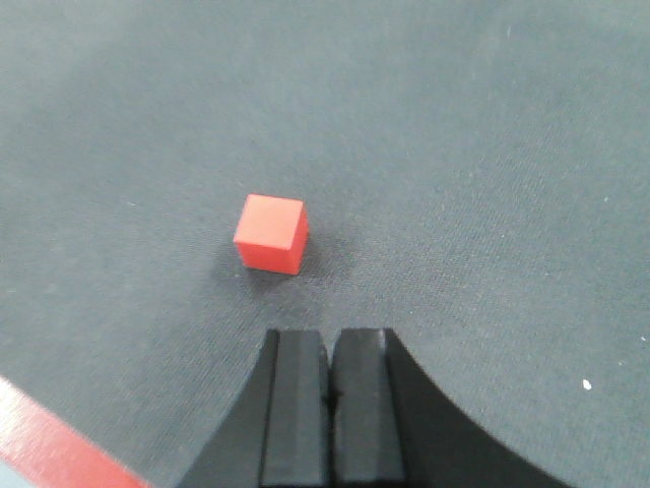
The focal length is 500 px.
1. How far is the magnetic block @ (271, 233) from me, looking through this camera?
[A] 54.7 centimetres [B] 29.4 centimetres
B
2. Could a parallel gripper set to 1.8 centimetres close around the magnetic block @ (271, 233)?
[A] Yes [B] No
B
